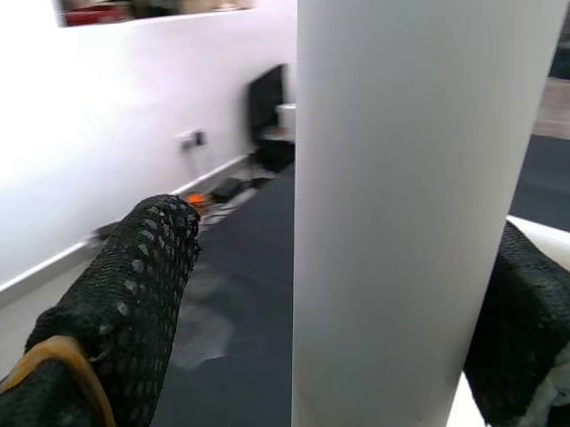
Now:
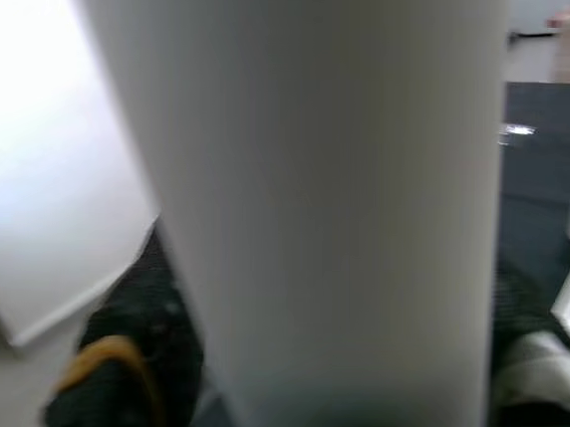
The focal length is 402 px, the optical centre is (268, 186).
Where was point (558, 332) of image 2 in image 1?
on the gripper
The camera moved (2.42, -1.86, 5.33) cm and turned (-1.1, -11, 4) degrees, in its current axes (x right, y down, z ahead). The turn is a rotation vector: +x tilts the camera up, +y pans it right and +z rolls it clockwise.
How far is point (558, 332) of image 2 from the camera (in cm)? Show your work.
In image 1: it moves with the camera, so can't triangulate
Estimated depth ≈ 6.4 cm
